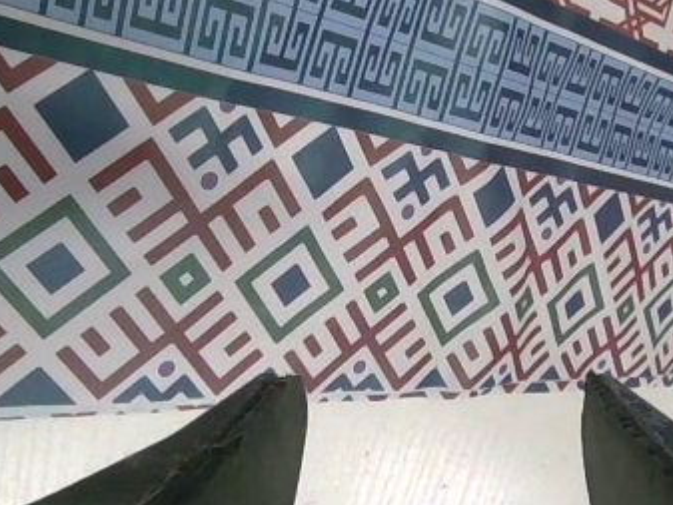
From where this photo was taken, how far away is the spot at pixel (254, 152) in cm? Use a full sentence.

The range from the camera to the spot at pixel (254, 152) is 20.0 cm.

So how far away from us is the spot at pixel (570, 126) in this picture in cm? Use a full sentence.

The depth of the spot at pixel (570, 126) is 25.4 cm.

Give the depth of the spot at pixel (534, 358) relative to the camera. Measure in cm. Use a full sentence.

The estimated depth of the spot at pixel (534, 358) from the camera is 28.8 cm.

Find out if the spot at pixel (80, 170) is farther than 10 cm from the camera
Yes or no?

Yes

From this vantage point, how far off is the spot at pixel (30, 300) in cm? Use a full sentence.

The spot at pixel (30, 300) appears at a camera distance of 18.7 cm.

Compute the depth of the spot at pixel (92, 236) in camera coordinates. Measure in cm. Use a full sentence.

From where the picture was taken, the spot at pixel (92, 236) is about 18.9 cm away.

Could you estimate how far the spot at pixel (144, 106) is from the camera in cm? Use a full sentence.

The spot at pixel (144, 106) is at a depth of 18.3 cm.

